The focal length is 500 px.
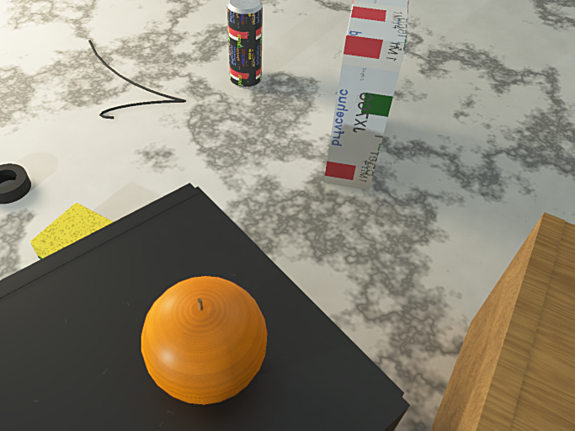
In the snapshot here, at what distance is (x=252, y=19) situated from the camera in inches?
29.12

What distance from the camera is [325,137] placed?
0.76 m

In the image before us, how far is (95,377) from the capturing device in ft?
1.11

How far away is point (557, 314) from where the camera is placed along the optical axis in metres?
0.36

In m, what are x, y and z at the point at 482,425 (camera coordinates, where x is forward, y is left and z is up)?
(0.302, -0.117, -0.126)

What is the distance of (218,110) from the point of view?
30.94 inches

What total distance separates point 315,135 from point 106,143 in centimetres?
30.6

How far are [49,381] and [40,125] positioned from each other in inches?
20.35

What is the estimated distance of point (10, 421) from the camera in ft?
1.04

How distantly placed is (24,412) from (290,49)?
2.475 ft

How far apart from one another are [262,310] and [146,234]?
0.402 feet

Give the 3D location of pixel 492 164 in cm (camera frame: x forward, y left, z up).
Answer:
(73.6, -29.7, 7.4)

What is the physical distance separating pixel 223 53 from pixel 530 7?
0.67 metres

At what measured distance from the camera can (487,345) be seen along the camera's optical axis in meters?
0.40

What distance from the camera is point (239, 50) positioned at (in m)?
0.78

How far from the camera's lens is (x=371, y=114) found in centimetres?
59.6

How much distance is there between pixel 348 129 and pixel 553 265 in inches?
11.83

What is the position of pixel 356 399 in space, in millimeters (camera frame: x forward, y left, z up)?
(339, -47, -124)
